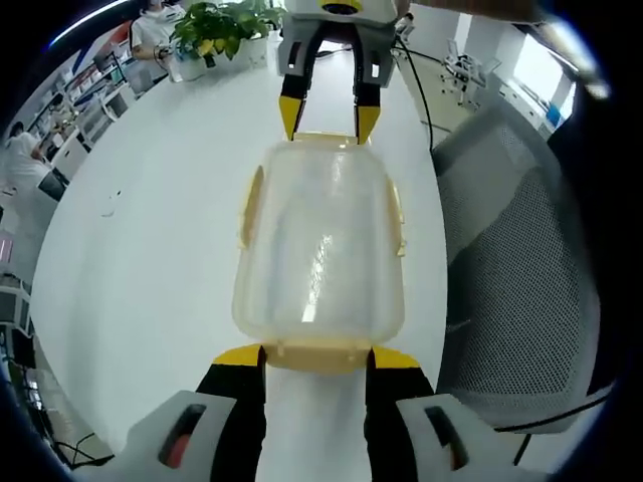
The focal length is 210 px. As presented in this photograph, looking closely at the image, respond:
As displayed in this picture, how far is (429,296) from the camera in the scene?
21.3 centimetres

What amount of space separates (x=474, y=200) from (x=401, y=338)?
0.24 meters

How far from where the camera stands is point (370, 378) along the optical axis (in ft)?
0.26

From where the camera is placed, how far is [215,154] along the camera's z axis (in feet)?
1.01

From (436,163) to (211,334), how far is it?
44.5 centimetres

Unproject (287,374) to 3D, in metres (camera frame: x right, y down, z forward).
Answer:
(-0.030, 0.124, 0.183)

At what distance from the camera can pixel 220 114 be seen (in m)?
0.36

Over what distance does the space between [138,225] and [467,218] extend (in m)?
0.53

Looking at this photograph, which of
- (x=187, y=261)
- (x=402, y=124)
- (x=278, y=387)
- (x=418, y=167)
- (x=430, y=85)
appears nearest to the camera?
(x=278, y=387)

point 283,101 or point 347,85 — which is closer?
point 283,101

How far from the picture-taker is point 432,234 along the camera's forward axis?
24.5 cm

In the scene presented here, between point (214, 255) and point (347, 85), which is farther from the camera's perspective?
point (347, 85)

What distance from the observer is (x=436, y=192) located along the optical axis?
27.3cm

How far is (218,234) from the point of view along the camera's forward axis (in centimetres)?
24.5

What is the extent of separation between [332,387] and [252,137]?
0.38 metres

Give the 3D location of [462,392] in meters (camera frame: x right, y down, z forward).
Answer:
(0.176, 0.175, 0.169)

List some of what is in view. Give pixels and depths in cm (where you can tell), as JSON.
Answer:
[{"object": "black cable", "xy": [417, 85]}, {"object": "white table", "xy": [151, 251], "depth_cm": 23.6}, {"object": "clear plastic food container", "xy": [319, 251]}, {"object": "grey mesh chair", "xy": [512, 261]}, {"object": "potted plant", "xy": [216, 30]}]

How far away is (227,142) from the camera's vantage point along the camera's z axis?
31.9cm
